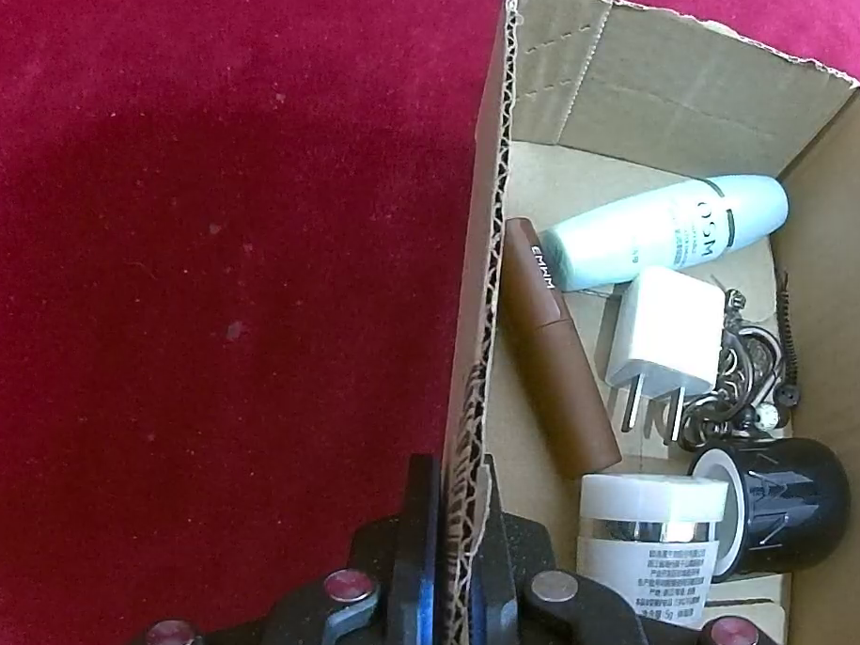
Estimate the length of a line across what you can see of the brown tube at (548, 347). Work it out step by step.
Real size: about 1.8 cm
Edge pixels: (516, 360), (578, 336)
Size in pixels = sqrt((578 - 516)^2 + (360 - 336)^2) = 66 px
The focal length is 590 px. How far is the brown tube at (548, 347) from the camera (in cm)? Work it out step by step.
Distance from the camera = focal length * real size / size in pixels = 590 * 1.8 / 66 = 16.1 cm
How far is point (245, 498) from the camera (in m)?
0.149
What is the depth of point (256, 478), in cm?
15.2
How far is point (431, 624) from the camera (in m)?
0.075
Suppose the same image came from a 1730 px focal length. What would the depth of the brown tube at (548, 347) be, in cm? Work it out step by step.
Distance from the camera = focal length * real size / size in pixels = 1730 * 1.8 / 66 = 47.2 cm
